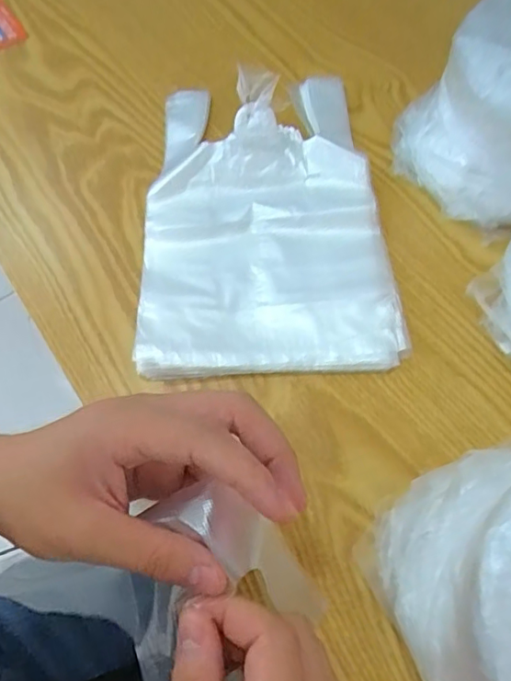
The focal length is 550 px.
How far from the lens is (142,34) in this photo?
0.495 m

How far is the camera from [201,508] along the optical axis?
0.753ft

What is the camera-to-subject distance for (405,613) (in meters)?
0.248

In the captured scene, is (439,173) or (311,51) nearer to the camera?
(439,173)

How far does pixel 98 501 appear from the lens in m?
0.218

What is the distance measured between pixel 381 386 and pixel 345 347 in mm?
32

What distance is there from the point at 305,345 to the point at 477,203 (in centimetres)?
15.5

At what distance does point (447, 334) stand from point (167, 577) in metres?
0.228

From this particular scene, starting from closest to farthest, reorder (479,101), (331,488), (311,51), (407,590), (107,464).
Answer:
(107,464) < (407,590) < (331,488) < (479,101) < (311,51)

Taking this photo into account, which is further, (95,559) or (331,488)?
(331,488)

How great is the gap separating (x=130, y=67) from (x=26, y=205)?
170 mm

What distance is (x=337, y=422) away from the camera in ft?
1.056

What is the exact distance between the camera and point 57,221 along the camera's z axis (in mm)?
397

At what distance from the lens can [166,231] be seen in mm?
381

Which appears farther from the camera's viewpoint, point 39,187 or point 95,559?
point 39,187

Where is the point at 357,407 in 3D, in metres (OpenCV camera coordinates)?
(0.061, 0.040, 0.326)

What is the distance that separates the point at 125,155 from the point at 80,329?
16.0cm

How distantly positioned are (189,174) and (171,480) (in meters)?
0.234

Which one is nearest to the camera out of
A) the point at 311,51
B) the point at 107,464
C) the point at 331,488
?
the point at 107,464

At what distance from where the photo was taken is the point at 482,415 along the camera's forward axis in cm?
32.6

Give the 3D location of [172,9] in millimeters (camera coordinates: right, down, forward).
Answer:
(-76, -300, 506)

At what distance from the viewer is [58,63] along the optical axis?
0.488 meters

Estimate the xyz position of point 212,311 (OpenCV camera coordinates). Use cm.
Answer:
(-2.7, -1.9, 34.9)
